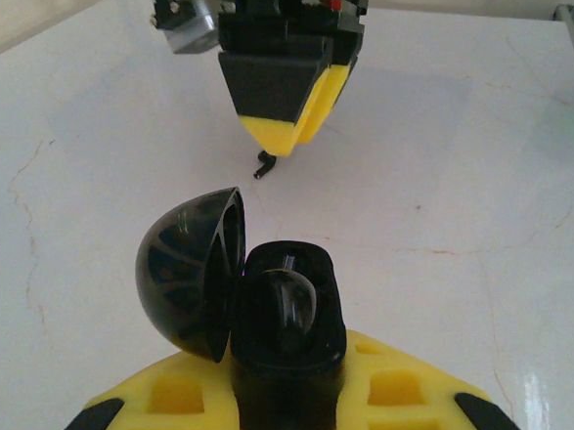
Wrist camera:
### The case at (287, 316) is how far from point (450, 249) (millimetres)? Number only.
218

### What's the range from the camera to point (5, 118) (millimetres)? Number only.
395

### Is it the case at (287, 316) or point (2, 29) that's closer to the camera?
case at (287, 316)

### point (428, 293) vs point (154, 50), which is further away
point (154, 50)

### Could you tell me how far apart point (70, 401) and point (428, 293) really are (millimetres)? Number only.
208

